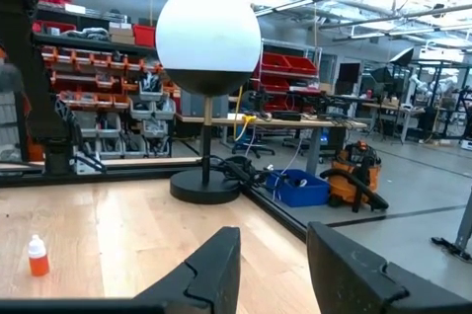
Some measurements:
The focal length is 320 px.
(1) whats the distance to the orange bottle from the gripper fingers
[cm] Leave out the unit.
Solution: 38.3
